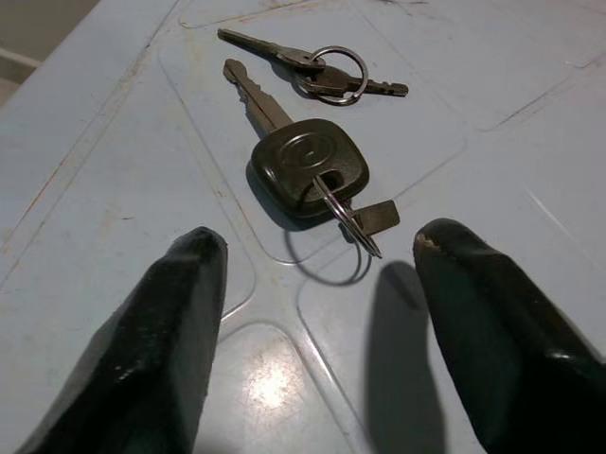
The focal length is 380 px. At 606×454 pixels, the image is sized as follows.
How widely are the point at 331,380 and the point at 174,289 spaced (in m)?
0.047

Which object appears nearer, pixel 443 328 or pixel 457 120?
pixel 443 328

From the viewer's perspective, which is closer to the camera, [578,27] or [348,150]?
[348,150]

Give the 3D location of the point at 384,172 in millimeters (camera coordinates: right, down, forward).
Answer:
(29, -17, 133)

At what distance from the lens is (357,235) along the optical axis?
0.361 ft

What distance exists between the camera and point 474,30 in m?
0.199

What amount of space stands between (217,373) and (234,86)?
0.100 m

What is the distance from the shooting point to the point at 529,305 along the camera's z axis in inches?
2.50

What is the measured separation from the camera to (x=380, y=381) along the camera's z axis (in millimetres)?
97

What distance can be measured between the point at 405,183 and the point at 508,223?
3.9 centimetres

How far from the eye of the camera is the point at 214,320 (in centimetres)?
9.3

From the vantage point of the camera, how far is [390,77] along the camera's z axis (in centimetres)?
16.2

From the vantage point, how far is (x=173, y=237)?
4.16 inches

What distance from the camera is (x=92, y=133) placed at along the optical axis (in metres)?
0.117

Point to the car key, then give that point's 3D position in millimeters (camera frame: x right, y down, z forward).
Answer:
(303, 170), at (1, -15, 113)

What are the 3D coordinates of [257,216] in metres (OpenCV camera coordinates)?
(-0.013, -0.002, 0.114)

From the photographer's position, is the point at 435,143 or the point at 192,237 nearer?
the point at 192,237

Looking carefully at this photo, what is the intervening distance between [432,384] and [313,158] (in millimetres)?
70
